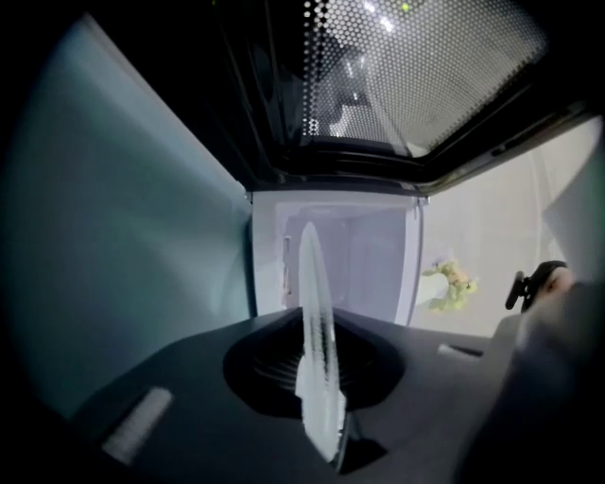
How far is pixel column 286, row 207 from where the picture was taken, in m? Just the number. 0.169
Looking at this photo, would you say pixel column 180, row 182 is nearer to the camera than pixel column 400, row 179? Yep.
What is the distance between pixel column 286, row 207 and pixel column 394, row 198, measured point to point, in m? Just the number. 0.142
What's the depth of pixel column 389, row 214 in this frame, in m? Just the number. 0.211
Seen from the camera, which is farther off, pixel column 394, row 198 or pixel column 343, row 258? pixel column 343, row 258
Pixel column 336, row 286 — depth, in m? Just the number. 0.439
